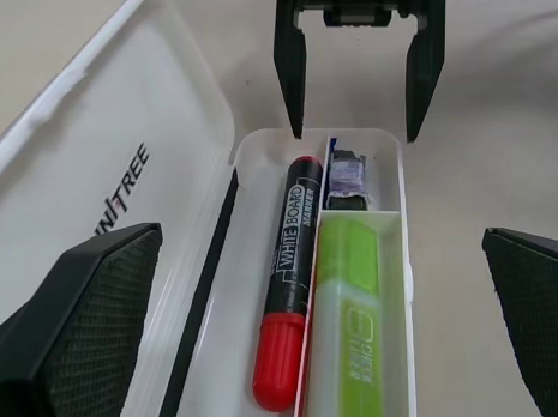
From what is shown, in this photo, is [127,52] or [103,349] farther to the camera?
[127,52]

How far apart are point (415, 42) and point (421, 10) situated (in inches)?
0.63

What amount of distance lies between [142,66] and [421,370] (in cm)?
16.7

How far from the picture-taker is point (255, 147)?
0.267m

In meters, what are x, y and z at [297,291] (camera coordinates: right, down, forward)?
(0.007, 0.034, 0.195)

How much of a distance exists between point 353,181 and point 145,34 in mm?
115

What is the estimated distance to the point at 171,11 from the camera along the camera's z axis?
22.0 centimetres

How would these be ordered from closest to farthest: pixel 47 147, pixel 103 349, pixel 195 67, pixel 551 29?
pixel 103 349, pixel 47 147, pixel 195 67, pixel 551 29

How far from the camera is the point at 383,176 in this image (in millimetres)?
240

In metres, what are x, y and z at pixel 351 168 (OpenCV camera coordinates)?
(0.036, -0.020, 0.238)

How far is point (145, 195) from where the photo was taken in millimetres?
196

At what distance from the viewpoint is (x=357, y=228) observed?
0.209 meters

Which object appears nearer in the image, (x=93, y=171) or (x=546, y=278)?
(x=546, y=278)

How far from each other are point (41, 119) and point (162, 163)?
6.4 centimetres

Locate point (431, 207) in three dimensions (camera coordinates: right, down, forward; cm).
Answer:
(7.5, 0.0, 23.2)

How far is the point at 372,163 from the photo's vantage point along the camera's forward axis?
0.814 ft

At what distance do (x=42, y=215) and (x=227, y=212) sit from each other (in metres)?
0.105

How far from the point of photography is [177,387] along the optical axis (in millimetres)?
181

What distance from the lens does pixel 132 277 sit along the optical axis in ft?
0.286

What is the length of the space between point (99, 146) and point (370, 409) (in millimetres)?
133

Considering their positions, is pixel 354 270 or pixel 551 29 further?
pixel 551 29

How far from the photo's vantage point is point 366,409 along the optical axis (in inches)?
6.19

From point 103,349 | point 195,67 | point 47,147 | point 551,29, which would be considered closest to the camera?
point 103,349
